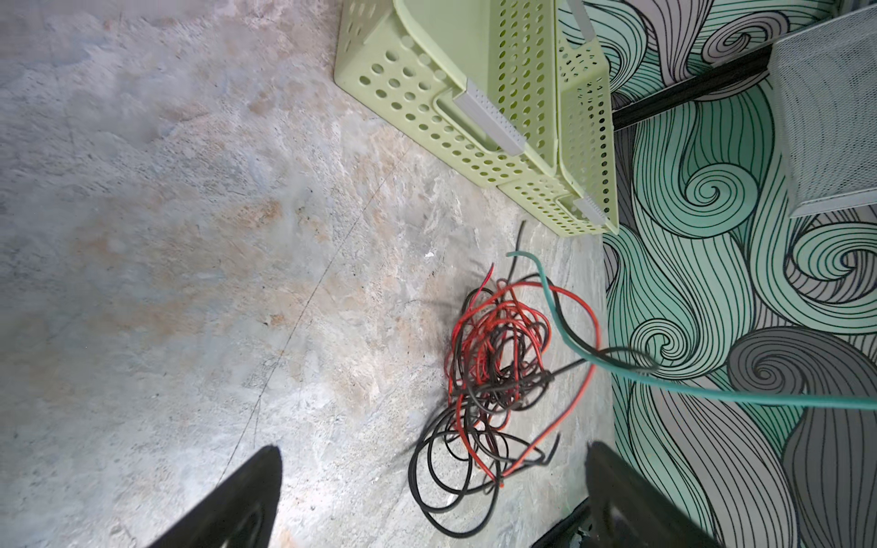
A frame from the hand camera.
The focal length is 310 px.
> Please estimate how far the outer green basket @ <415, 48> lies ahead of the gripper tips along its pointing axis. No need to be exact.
about 6 inches
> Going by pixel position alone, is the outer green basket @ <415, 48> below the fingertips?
no
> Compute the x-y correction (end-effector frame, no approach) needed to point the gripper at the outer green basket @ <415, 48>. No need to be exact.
left 0 inches / up 5 inches
